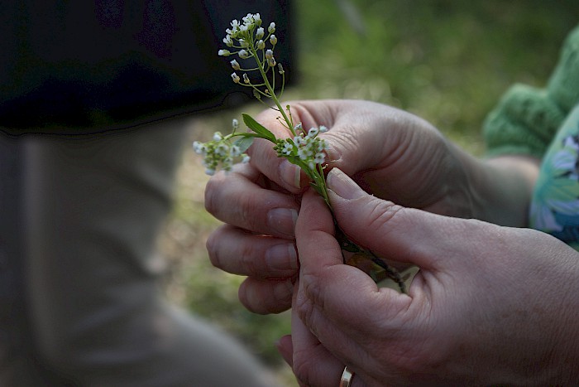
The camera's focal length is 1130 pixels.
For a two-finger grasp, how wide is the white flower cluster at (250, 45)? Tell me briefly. That'd be about 2.1 cm.
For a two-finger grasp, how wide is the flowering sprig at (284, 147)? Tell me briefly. That'd be about 4.3 cm.
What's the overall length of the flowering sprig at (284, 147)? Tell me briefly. It comes to about 13.4 cm.
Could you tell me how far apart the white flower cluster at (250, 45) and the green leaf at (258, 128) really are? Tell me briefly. They're about 3.7 cm apart.
